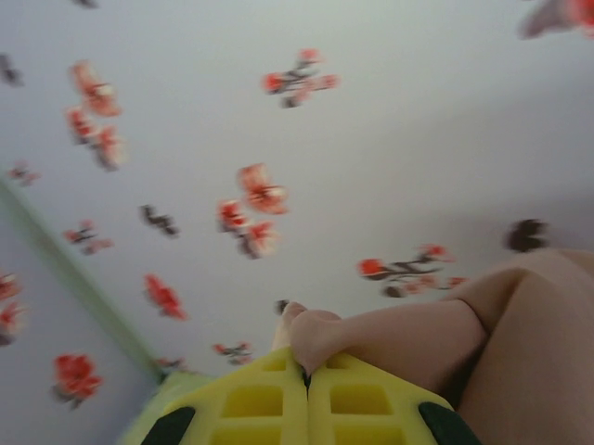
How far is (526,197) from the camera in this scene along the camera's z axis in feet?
1.03

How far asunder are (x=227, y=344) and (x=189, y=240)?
9.65 inches

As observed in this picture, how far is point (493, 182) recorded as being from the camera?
31.6 cm

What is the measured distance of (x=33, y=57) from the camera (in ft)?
1.46

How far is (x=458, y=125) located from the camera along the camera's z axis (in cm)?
30.1

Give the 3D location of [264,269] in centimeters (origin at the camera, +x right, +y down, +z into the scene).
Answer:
(-5.0, 6.5, 50.8)

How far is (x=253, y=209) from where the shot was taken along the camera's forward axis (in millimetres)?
451

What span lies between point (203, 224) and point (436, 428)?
0.48 m

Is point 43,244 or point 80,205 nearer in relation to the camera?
point 80,205

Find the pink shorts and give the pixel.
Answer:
[408, 343]

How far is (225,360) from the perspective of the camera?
71.9cm

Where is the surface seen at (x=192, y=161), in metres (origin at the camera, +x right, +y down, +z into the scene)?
(-0.132, -0.076, 0.445)

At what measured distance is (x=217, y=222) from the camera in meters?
0.49

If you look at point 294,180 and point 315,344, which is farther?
point 294,180

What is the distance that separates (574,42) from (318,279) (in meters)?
0.35

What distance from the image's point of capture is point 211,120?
39.8 cm

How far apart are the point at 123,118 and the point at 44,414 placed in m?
0.61

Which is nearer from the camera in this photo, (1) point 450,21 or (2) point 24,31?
(1) point 450,21
